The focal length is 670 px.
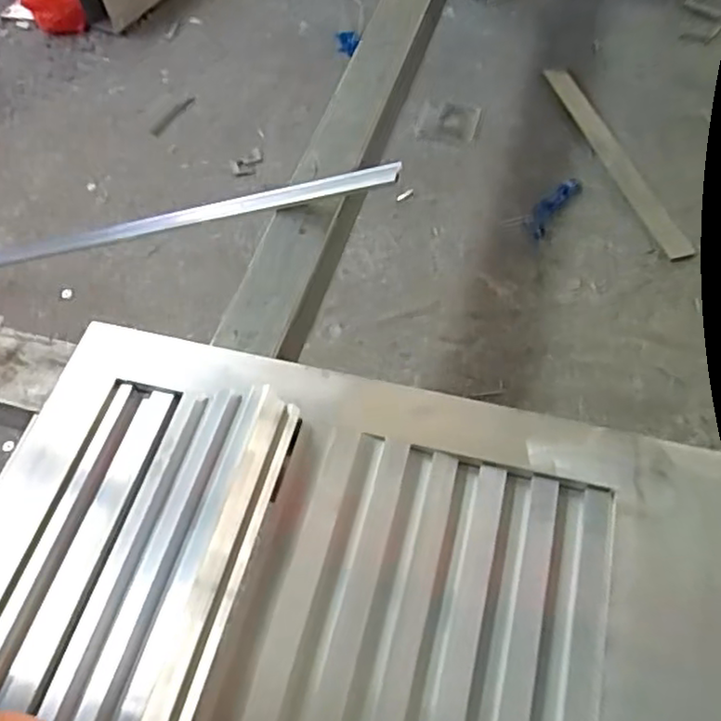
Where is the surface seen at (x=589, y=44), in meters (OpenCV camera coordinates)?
(0.588, -0.812, 1.727)

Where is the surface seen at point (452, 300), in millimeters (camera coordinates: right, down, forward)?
(169, -110, 1232)

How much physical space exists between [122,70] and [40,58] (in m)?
0.23

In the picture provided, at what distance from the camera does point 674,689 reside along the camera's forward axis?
0.43 m

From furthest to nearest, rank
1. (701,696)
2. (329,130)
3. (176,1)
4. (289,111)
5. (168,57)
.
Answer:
(176,1)
(168,57)
(289,111)
(329,130)
(701,696)

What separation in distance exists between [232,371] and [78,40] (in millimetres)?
1539

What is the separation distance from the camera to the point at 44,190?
4.681 feet

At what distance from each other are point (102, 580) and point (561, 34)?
1766mm

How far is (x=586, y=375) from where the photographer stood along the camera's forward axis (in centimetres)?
110.6

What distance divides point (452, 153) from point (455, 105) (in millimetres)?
181

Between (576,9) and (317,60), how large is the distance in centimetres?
71.1

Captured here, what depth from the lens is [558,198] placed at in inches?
52.27

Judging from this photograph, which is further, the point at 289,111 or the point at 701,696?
the point at 289,111

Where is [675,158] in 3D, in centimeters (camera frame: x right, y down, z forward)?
(63.3, -40.7, 135.5)

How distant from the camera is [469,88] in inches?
61.40

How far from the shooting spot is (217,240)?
132.6 cm

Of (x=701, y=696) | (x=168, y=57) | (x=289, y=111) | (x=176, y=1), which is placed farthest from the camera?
(x=176, y=1)

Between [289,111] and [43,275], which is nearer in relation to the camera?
[43,275]

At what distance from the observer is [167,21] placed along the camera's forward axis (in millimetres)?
1778

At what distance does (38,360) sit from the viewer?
667 millimetres

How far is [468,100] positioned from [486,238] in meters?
0.42

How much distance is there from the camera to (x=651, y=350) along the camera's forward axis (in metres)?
1.13

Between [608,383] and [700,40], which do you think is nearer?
[608,383]
